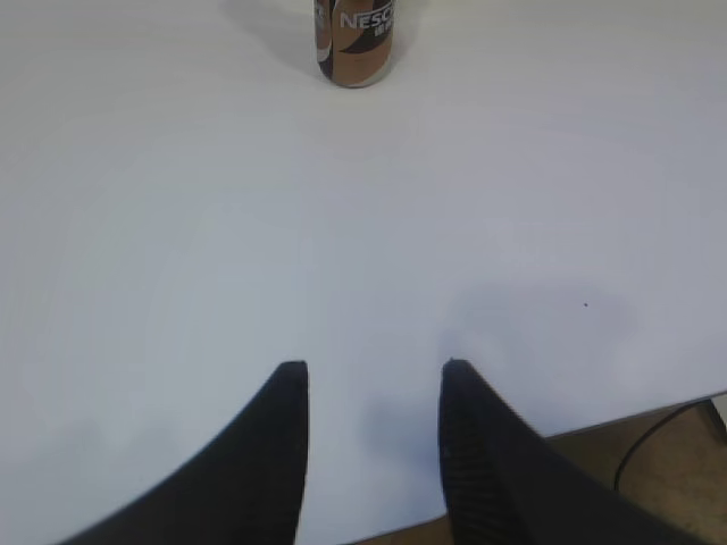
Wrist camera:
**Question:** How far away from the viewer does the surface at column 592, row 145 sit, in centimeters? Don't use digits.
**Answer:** forty-four centimetres

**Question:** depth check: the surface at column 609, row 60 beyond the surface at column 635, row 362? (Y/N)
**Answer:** Y

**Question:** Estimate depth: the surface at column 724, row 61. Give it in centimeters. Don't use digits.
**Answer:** forty-nine centimetres

